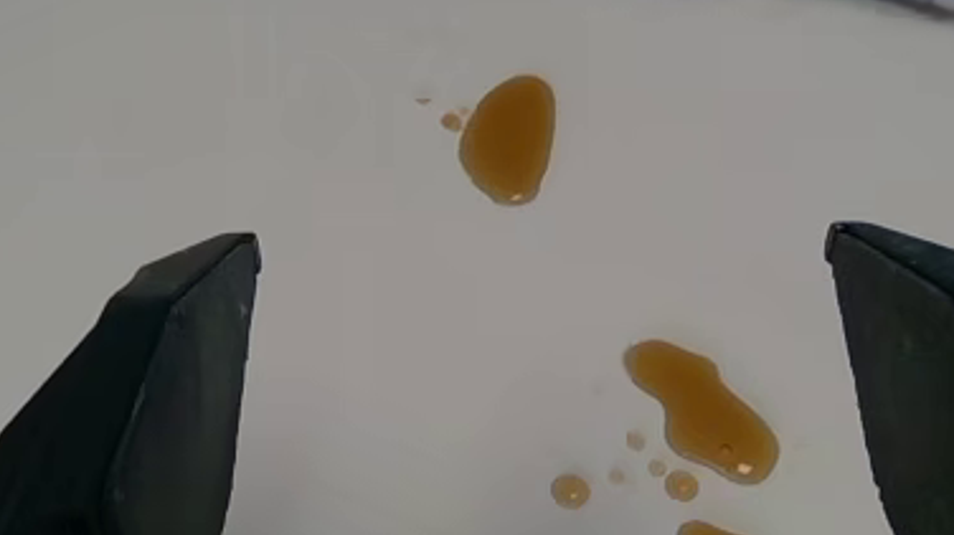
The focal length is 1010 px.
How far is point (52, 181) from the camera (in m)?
0.32
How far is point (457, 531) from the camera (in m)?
0.25
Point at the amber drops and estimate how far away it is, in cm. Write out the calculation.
Pixel: (506, 138)
Edges: (460, 139), (551, 139)
Size in the image = 551 - 460 = 91 px
True size: about 3.0 cm
Distance = focal length * true size / size in the image = 1010 * 3.0 / 91 = 33.3 cm
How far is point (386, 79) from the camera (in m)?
0.35
